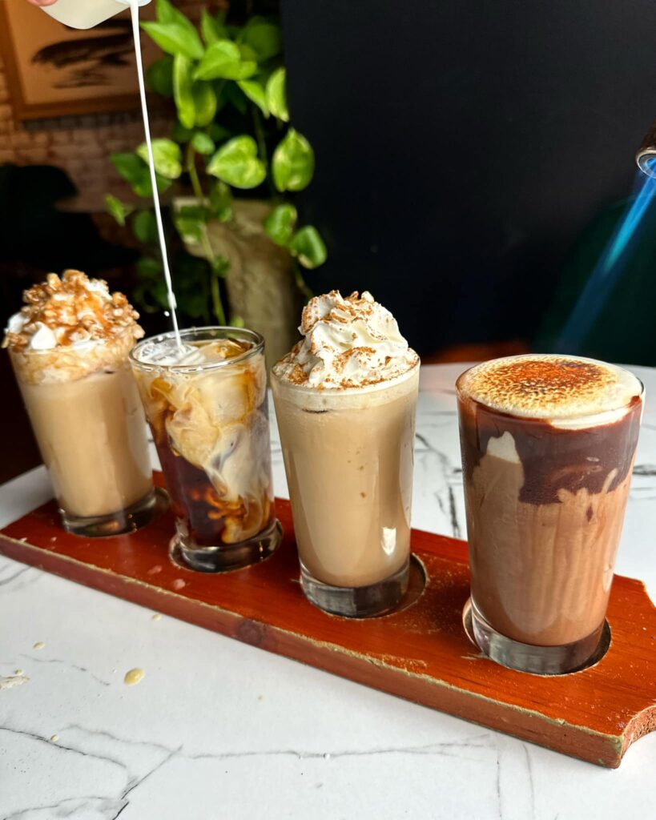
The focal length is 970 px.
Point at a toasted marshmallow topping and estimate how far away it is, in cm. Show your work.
Location: (551, 387)
Opposite edges: (457, 382), (641, 390)
Span in pixels = √((641 − 457)² + (390 − 382)²) = 184 px
Physical span ≈ 7.1 cm
Distance from the camera = focal length × physical span ÷ span in pixels = 970 × 7.1 ÷ 184 = 37.4 cm
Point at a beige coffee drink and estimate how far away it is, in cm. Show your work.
Location: (348, 451)
Opposite edges: (339, 294), (356, 616)
Span in pixels = √((356 − 339)² + (616 − 294)²) = 322 px
Physical span ≈ 13.9 cm
Distance from the camera = focal length × physical span ÷ span in pixels = 970 × 13.9 ÷ 322 = 41.9 cm
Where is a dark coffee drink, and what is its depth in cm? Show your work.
Location: (545, 501)
Opposite edges: (536, 671), (553, 355)
Span in pixels = √((553 − 536)² + (671 − 355)²) = 316 px
Physical span ≈ 12.2 cm
Distance from the camera = focal length × physical span ÷ span in pixels = 970 × 12.2 ÷ 316 = 37.4 cm
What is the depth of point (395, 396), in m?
0.407
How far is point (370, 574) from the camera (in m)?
0.438
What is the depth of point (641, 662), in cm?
39.8
